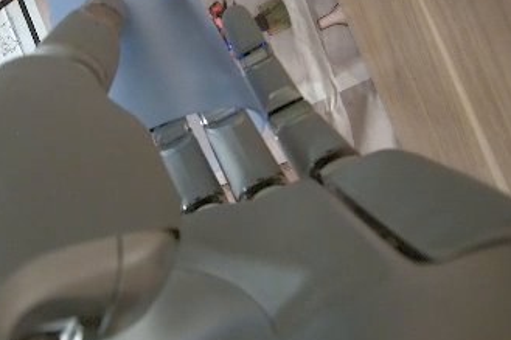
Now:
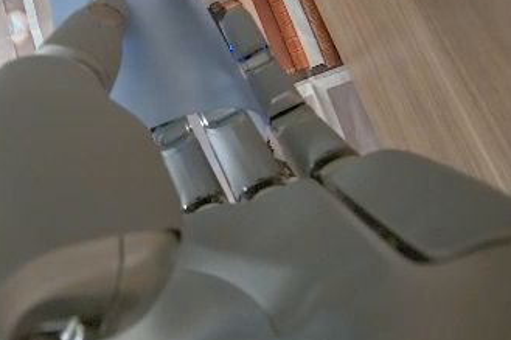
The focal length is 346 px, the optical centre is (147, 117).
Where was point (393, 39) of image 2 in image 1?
out of view
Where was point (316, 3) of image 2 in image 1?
out of view
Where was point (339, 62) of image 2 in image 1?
out of view
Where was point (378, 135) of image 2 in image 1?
out of view
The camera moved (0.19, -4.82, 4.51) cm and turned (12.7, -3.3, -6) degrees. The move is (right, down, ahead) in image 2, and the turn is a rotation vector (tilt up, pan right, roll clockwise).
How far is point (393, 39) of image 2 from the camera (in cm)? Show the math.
Same point in image 1: out of view, so can't triangulate
Depth by eye ≈ 28.2 cm
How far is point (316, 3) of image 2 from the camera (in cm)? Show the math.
Same point in image 1: out of view, so can't triangulate
Depth by eye ≈ 42.2 cm
